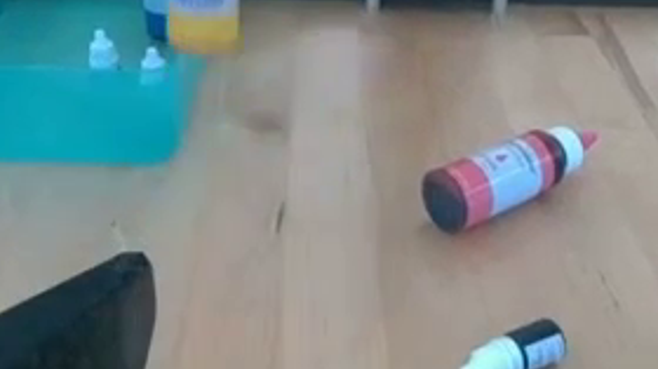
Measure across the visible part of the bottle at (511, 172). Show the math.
Real size ≈ 3.1 cm
Endpoints: (501, 147), (523, 202)
Size in the image = √((523 - 501)² + (202 - 147)²) = 59 px
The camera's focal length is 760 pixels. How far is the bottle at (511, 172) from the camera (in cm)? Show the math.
Distance from the camera = focal length × real size / size in the image = 760 × 3.1 / 59 = 39.9 cm
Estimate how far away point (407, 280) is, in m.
0.38
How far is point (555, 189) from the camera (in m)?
0.44
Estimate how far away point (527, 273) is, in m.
0.38
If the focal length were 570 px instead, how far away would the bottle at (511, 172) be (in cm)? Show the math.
Distance from the camera = focal length × real size / size in the image = 570 × 3.1 / 59 = 29.9 cm
